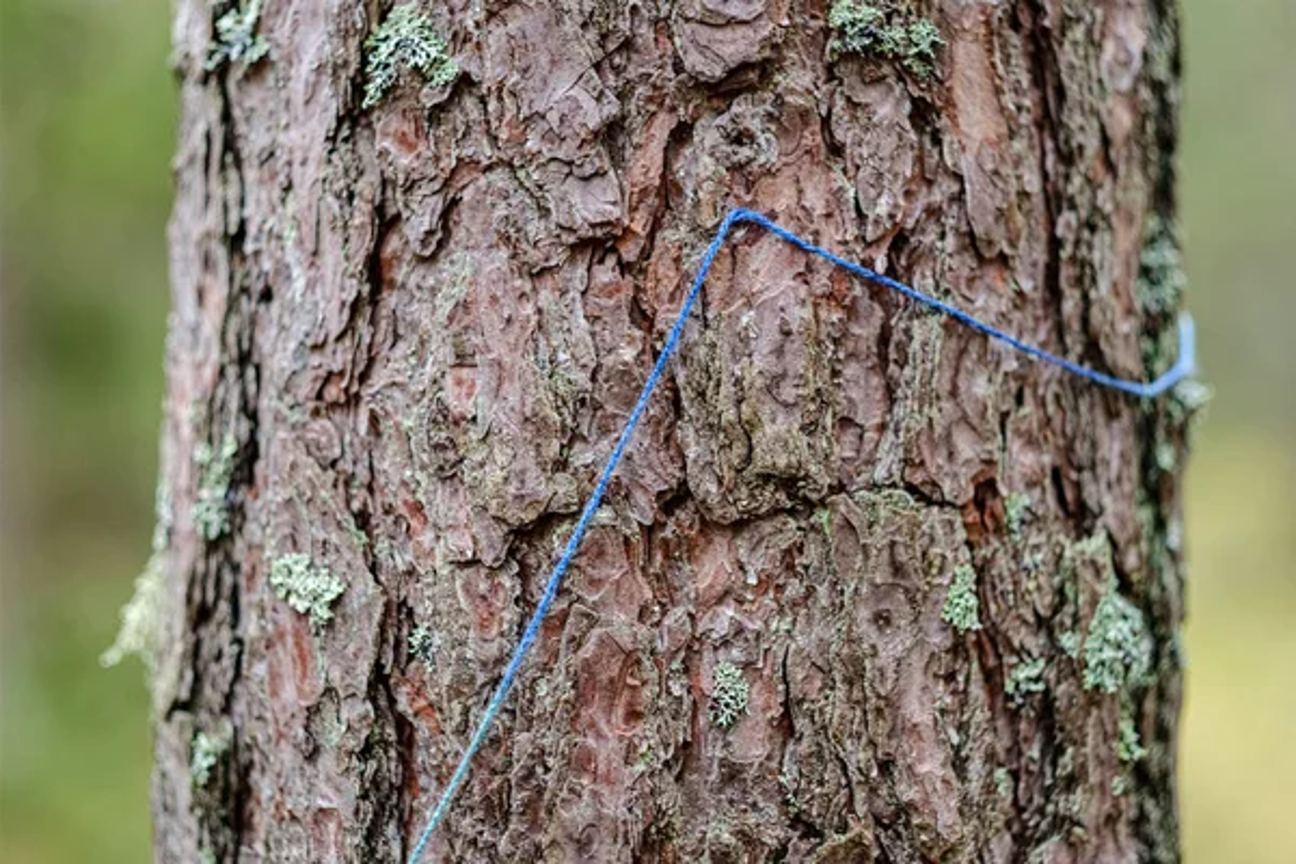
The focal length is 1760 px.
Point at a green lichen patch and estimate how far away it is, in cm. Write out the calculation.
Location: (145, 597)
Edge pixels: (119, 662), (169, 489)
Apparent size = √((169 - 119)² + (662 - 489)²) = 180 px
Real size ≈ 5.4 cm
Depth = focal length × real size / apparent size = 1760 × 5.4 / 180 = 52.8 cm
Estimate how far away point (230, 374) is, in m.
0.473
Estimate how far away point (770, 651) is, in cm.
43.1
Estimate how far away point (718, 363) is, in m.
0.430
